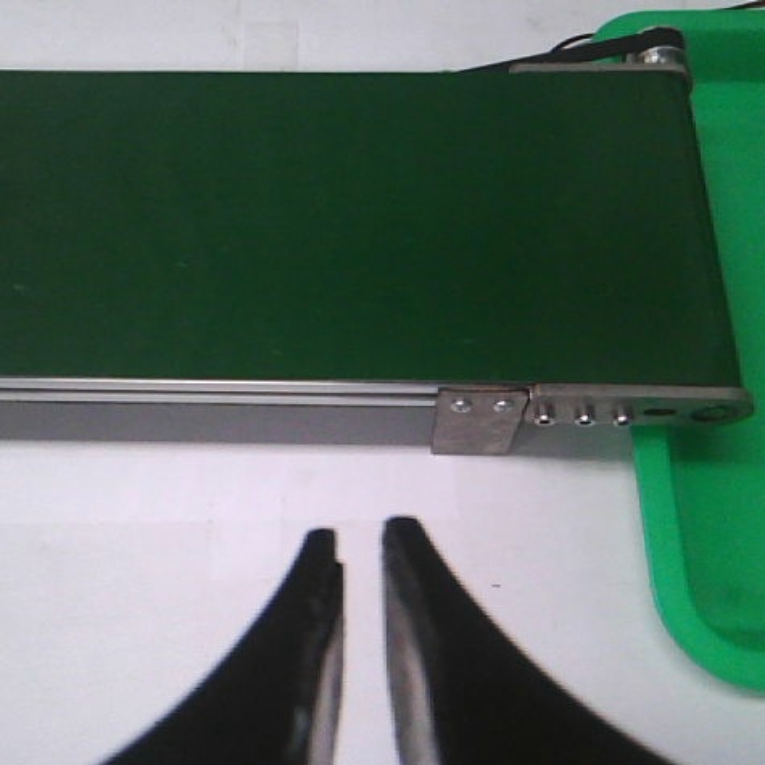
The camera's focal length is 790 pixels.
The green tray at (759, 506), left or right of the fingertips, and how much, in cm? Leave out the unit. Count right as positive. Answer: 16.4
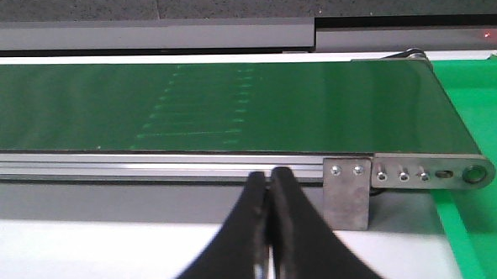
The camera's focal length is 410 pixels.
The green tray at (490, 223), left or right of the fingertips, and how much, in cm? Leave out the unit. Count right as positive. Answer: 16.5
